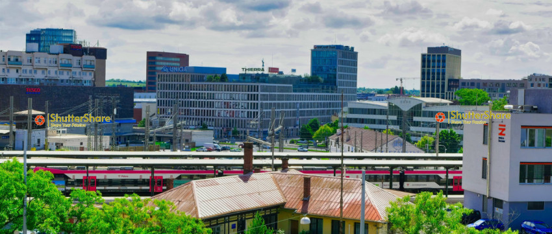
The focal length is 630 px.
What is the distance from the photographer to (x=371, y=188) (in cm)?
4359

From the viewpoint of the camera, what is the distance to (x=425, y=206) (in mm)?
34000

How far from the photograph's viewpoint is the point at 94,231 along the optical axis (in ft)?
99.4

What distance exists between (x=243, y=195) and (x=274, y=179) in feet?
17.1

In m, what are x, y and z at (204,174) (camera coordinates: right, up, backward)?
(-6.93, -5.52, -60.75)

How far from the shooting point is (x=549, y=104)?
164 ft

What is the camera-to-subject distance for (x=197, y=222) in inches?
1460

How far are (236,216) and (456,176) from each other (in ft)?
105

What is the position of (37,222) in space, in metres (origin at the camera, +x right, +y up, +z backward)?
(-12.01, -5.30, -31.66)

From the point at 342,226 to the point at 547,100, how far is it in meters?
21.1

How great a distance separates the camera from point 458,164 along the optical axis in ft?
206

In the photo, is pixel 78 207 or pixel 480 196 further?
pixel 480 196

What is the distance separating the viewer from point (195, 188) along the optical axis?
41062 millimetres

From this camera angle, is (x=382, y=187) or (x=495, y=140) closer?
(x=495, y=140)

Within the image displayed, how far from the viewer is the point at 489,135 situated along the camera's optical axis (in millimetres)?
48938

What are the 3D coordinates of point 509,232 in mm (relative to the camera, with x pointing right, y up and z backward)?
(11683, -5785, -31469)

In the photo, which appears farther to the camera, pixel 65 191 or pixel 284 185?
pixel 65 191

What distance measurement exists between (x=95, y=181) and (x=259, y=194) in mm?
22015

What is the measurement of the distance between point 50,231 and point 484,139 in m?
34.1

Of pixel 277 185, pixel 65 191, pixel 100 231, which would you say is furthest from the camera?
pixel 65 191

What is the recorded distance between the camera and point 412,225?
1375 inches

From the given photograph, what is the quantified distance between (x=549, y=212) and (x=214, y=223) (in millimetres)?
27153

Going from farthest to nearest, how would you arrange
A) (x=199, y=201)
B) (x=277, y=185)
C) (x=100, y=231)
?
(x=277, y=185) → (x=199, y=201) → (x=100, y=231)
